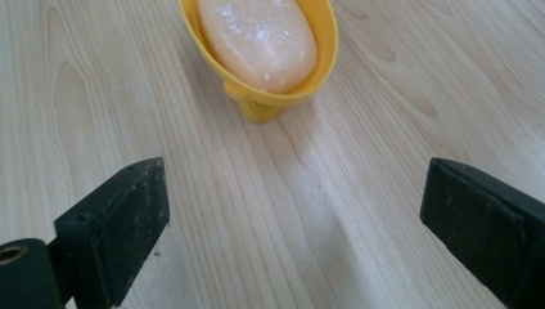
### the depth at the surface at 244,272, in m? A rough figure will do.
0.15 metres, roughly.

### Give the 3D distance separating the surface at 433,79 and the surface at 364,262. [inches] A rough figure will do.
About 5 inches, straight-line.

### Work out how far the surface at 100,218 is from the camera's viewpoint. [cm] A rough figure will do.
6 centimetres, roughly.

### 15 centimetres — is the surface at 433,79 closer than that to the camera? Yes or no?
no

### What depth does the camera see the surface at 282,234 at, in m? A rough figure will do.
Its depth is about 0.16 metres.

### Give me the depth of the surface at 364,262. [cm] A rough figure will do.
It's about 15 centimetres away.

